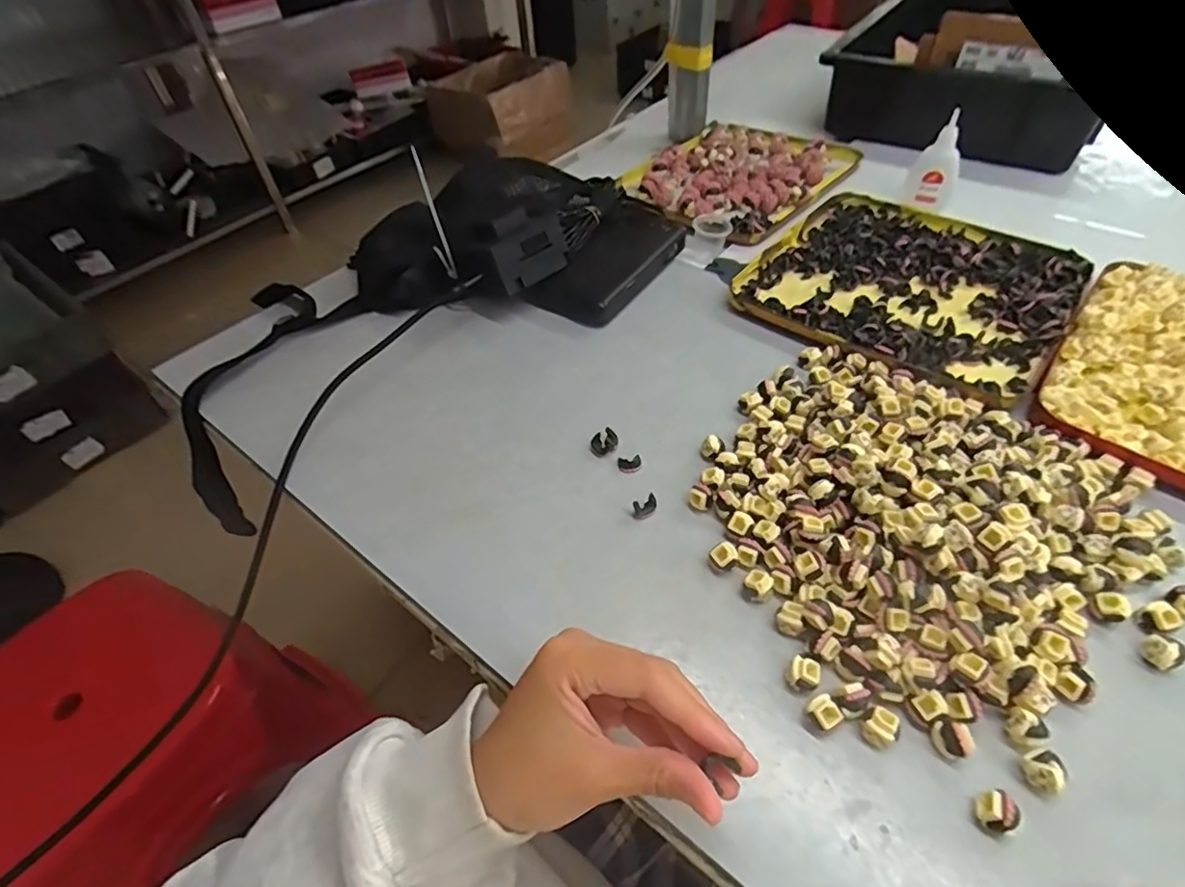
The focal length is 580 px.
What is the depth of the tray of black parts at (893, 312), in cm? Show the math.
Endpoints: (779, 241), (1062, 340)
True size ~ 26.5 cm
Size in pixels = sqrt((1062 - 779)**2 + (340 - 241)**2) = 300 px
Depth = focal length * true size / size in pixels = 580 * 26.5 / 300 = 51.2 cm
